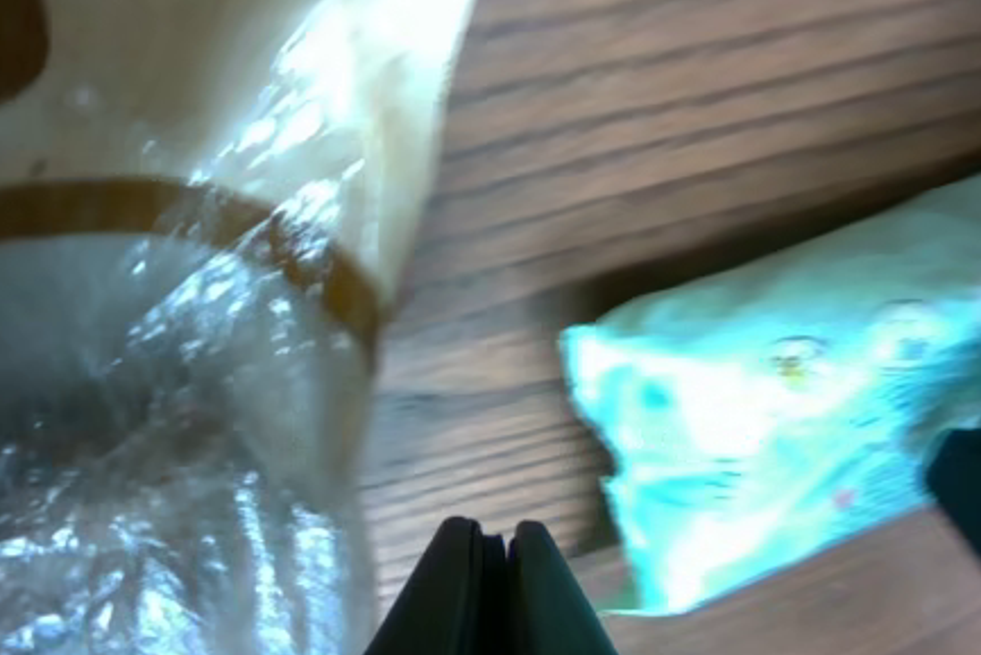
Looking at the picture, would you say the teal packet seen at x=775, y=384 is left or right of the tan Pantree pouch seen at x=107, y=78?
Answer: Right
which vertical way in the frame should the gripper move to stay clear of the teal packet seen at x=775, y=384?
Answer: Down
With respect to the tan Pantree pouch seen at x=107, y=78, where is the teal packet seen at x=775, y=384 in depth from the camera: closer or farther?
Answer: Farther
